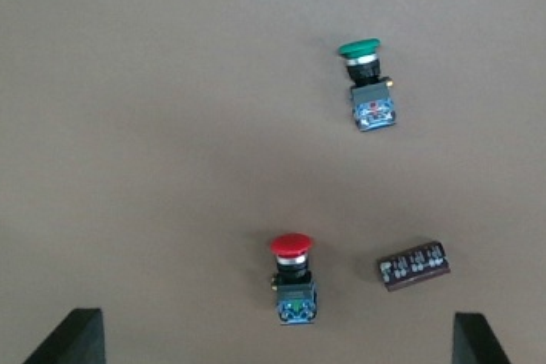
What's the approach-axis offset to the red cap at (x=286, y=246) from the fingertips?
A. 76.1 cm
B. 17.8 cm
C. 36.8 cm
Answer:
C. 36.8 cm
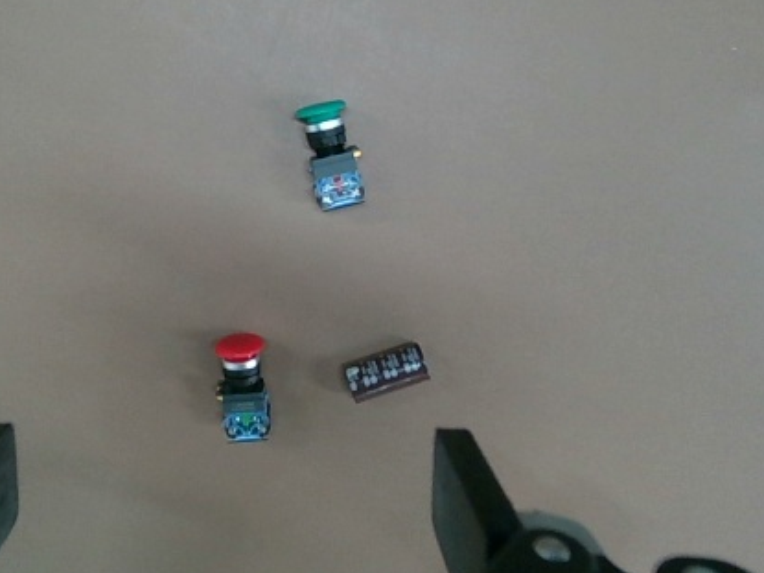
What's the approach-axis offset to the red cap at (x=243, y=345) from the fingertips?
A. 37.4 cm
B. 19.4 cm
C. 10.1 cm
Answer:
A. 37.4 cm
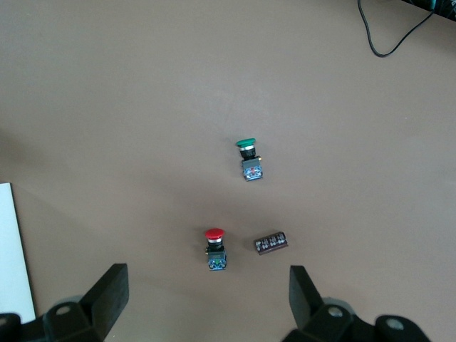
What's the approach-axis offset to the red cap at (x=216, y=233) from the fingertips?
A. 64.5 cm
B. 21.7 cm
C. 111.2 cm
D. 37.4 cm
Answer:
D. 37.4 cm
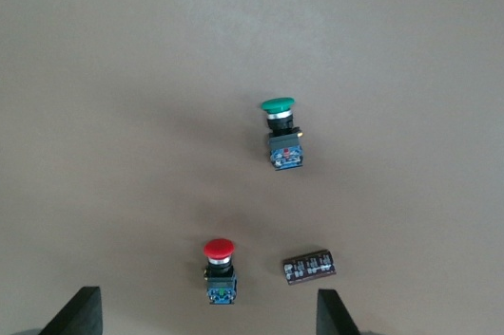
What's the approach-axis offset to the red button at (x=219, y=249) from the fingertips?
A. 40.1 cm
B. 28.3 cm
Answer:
B. 28.3 cm
